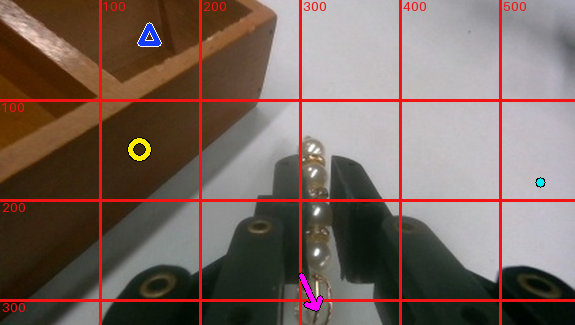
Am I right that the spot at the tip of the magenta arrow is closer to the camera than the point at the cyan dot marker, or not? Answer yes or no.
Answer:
Yes
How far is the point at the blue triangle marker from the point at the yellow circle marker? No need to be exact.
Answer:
About 8 cm
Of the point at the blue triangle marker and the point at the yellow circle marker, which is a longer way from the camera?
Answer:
The point at the blue triangle marker
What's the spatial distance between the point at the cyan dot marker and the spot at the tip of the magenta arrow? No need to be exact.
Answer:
About 18 cm
